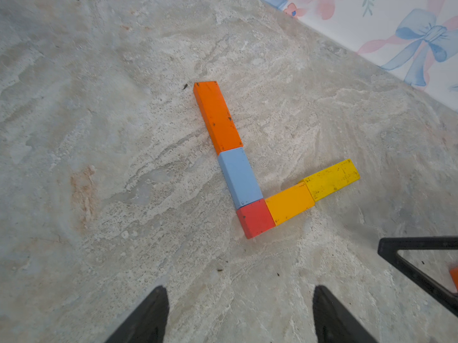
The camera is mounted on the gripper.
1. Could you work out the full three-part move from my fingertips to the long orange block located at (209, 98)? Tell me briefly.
You'd move 3.8 centimetres left, 4.9 centimetres up and 19.9 centimetres forward.
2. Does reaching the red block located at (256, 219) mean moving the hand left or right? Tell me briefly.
Looks like right.
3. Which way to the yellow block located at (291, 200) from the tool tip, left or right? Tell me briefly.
Right, I think.
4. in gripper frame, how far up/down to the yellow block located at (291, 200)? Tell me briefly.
It's 4.7 centimetres down.
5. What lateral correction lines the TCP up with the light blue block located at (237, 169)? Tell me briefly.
Looks like 0.6 centimetres left.
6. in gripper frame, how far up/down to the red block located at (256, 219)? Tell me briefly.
Move the gripper 5.0 centimetres down.
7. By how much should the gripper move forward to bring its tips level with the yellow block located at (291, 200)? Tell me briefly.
Around 13.9 centimetres forward.
